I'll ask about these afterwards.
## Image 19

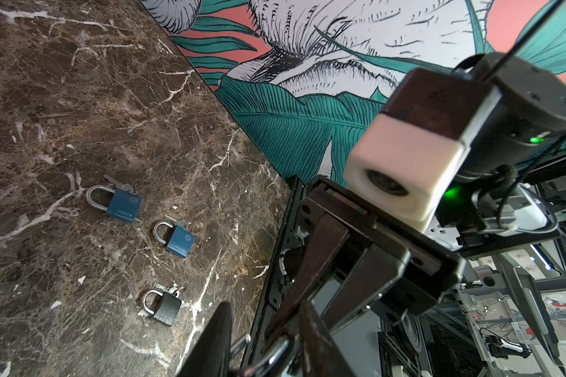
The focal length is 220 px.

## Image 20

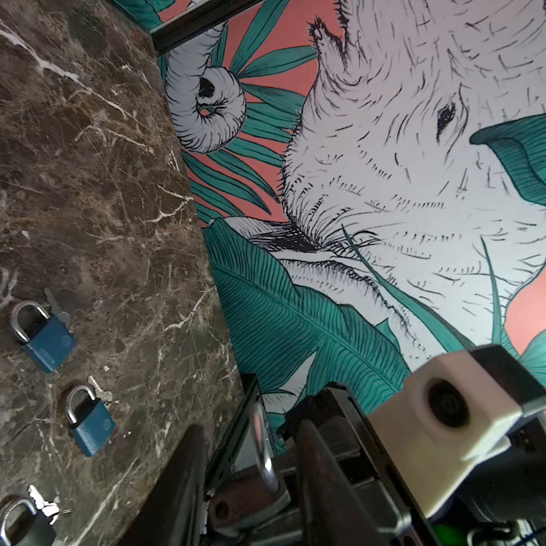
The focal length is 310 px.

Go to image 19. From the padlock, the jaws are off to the right as seen in the photo.
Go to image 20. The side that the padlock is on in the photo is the left.
